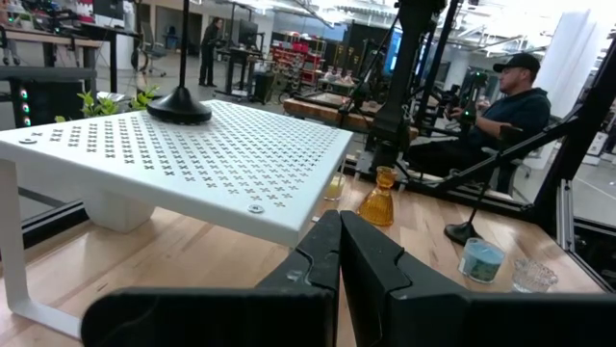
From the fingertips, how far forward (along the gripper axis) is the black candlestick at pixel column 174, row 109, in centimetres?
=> 23.3 centimetres
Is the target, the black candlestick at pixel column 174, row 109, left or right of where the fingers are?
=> Left
